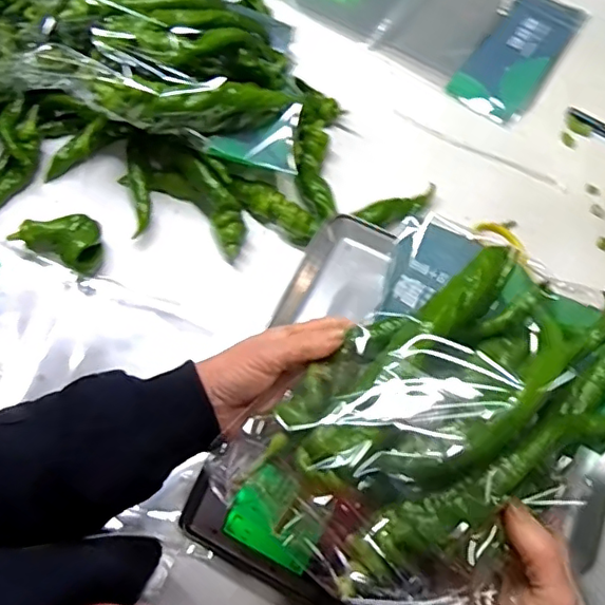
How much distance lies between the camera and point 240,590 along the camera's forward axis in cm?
58.2

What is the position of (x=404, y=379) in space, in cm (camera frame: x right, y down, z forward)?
(6.4, 4.8, 38.8)

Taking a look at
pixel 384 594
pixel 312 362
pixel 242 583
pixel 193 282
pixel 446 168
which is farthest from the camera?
pixel 446 168

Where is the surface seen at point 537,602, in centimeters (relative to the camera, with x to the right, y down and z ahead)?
(13.4, 17.2, 36.1)

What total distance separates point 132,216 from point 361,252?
313 millimetres

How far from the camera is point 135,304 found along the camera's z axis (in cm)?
70.4

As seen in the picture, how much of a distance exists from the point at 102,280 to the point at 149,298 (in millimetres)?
61

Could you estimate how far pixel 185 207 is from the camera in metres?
0.77

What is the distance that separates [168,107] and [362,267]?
0.916 ft

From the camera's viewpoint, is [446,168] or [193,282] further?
[446,168]

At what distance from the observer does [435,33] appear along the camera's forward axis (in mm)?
933

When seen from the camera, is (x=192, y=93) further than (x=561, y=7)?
No

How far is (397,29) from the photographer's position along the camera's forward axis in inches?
36.70

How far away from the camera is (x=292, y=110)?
713 mm

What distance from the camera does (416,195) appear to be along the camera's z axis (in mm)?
800

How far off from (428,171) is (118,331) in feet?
1.50

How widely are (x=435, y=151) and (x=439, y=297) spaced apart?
471 mm

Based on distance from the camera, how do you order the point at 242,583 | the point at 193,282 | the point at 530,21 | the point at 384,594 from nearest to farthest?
the point at 384,594 < the point at 242,583 < the point at 193,282 < the point at 530,21

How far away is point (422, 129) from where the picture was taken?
33.65 inches

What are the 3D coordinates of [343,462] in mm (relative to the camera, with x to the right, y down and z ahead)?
(24, 97, 369)

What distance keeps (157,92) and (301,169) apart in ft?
0.65

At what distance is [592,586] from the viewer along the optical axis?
0.61 m

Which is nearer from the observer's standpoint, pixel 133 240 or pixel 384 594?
pixel 384 594
